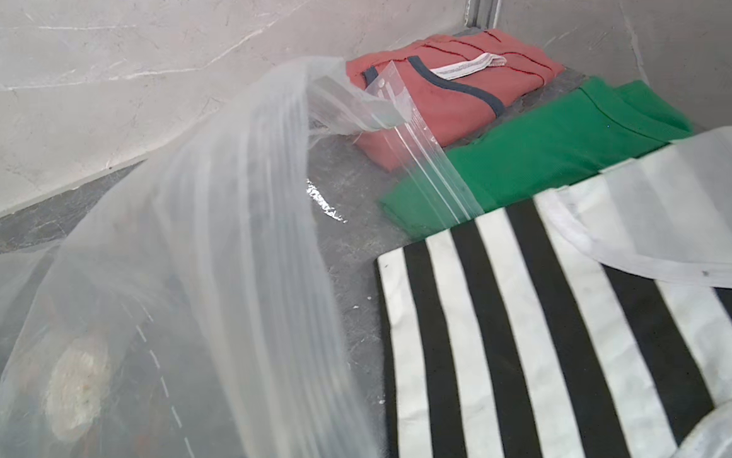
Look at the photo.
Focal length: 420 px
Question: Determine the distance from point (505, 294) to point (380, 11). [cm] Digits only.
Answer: 46.4

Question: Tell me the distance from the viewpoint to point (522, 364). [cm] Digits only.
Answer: 26.6

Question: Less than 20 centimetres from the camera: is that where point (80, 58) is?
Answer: no

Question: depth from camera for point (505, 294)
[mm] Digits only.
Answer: 293

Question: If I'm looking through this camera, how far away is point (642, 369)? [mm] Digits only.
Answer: 246

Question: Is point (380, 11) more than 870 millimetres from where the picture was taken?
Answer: no

